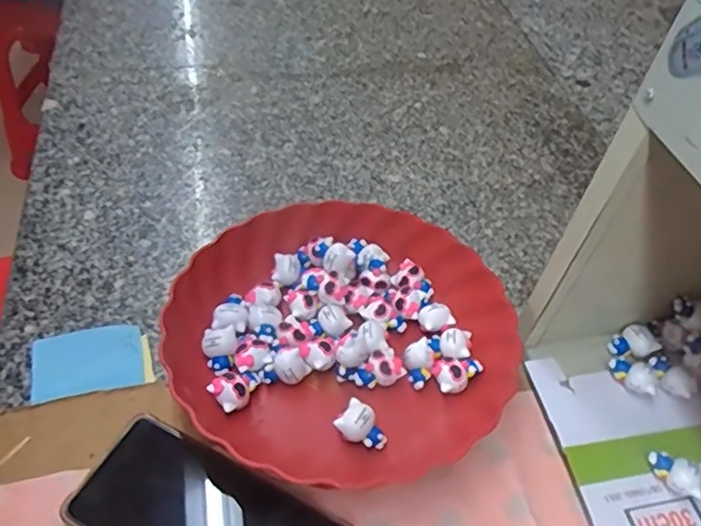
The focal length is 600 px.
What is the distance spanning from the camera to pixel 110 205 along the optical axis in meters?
0.541

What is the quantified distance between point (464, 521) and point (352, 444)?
0.281 feet

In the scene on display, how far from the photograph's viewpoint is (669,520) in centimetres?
38.3

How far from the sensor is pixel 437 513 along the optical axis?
1.266 feet

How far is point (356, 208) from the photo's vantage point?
20.13 inches

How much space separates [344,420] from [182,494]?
4.37 inches

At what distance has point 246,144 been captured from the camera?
2.007 feet

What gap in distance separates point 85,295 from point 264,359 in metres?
0.161

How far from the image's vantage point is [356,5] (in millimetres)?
807

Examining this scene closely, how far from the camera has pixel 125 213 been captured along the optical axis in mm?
538

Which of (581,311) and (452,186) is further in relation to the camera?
(452,186)

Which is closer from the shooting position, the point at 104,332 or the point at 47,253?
the point at 104,332

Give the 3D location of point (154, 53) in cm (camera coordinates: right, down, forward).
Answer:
(-22.7, -24.3, 69.7)

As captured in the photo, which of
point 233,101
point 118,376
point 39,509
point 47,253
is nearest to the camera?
point 39,509

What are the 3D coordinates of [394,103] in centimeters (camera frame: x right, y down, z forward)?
(4.9, -18.0, 67.9)

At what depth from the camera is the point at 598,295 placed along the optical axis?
42.8 cm

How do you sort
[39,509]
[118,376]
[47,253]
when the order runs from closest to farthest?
[39,509] < [118,376] < [47,253]

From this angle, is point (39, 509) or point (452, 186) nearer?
point (39, 509)

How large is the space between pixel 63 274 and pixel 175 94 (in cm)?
26.0

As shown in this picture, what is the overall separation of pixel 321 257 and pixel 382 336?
3.31 inches

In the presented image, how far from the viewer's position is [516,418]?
43.7 cm

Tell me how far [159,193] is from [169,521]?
11.88 inches

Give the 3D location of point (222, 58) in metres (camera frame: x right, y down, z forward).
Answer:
(-0.152, -0.243, 0.717)
